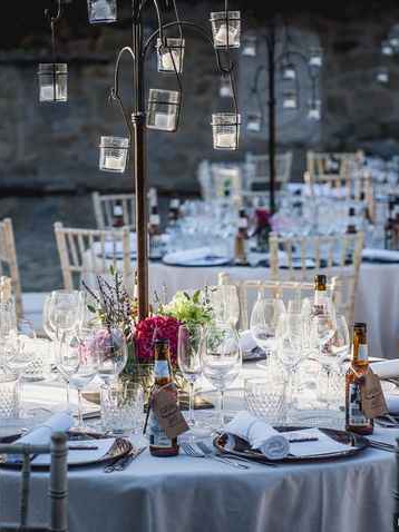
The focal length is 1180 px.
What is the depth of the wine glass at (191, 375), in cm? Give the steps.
Opposite edges: (191, 324), (188, 424)
True size ≈ 22.4 cm
Size in pixels = sqrt((191 - 188)^2 + (424 - 324)^2) = 100 px
Distance = focal length * true size / size in pixels = 1180 * 22.4 / 100 = 264.3 cm
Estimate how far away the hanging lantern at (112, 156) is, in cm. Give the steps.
Opposite edges: (114, 136), (114, 172)
True size ≈ 9.7 cm
Size in pixels = 172 - 136 = 36 px
Distance = focal length * true size / size in pixels = 1180 * 9.7 / 36 = 317.9 cm
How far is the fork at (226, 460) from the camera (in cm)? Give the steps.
Opposite edges: (180, 446), (249, 466)
True size ≈ 15.1 cm
Size in pixels = sqrt((249 - 180)^2 + (466 - 446)^2) = 72 px
Distance = focal length * true size / size in pixels = 1180 * 15.1 / 72 = 247.5 cm
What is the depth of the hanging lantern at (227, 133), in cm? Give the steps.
Opposite edges: (225, 112), (225, 150)
True size ≈ 9.8 cm
Size in pixels = 150 - 112 = 38 px
Distance = focal length * true size / size in pixels = 1180 * 9.8 / 38 = 304.3 cm
